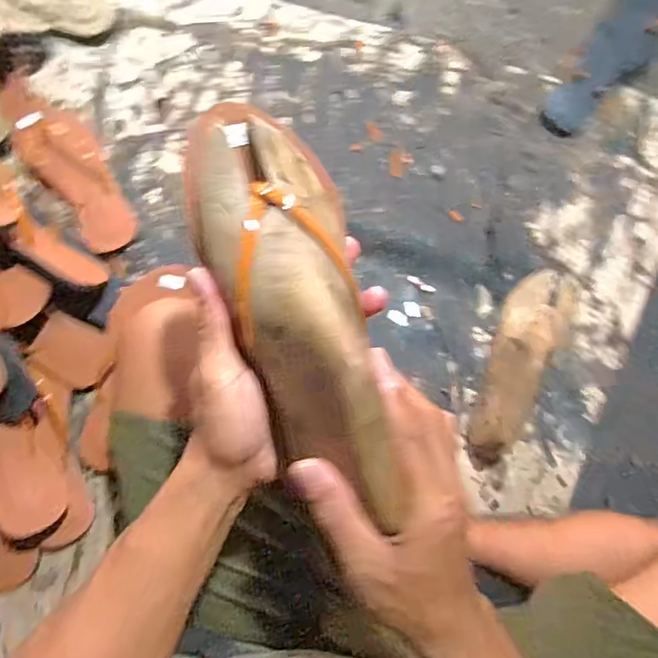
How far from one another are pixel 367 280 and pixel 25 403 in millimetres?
420

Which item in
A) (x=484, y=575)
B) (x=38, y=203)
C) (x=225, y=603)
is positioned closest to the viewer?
(x=225, y=603)

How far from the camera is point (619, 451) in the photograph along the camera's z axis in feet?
2.19

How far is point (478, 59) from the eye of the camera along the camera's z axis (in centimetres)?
79.6

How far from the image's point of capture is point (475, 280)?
2.289 feet

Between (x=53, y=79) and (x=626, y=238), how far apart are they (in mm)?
802

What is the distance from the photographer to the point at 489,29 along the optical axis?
2.648 ft

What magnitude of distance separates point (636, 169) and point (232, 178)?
0.65 m

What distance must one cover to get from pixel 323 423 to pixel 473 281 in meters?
0.46

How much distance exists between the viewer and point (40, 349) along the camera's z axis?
0.62m

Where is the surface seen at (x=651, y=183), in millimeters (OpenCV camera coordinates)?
(431, -195, 729)

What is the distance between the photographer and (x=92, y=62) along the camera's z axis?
0.77 metres

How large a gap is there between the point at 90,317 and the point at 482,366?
1.555 ft

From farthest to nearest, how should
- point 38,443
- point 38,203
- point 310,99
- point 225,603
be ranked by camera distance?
point 310,99
point 38,203
point 38,443
point 225,603

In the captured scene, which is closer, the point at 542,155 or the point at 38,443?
the point at 38,443

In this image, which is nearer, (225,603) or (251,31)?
(225,603)

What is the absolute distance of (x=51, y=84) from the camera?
0.76 metres

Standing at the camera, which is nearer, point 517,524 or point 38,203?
point 517,524

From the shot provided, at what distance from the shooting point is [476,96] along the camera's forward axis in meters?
0.76

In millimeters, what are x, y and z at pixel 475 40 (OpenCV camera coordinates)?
(216, -427, 805)

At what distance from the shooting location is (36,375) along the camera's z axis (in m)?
0.61

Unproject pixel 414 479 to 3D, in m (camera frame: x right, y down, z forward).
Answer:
(0.045, 0.080, 0.290)

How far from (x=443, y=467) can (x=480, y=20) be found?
29.76 inches
